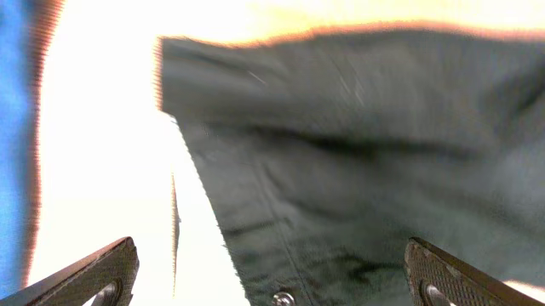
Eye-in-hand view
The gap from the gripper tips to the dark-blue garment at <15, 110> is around 180 mm.
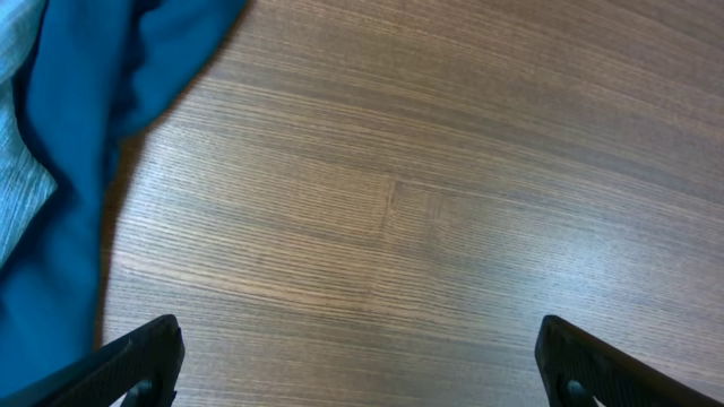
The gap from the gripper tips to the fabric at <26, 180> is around 196 mm.
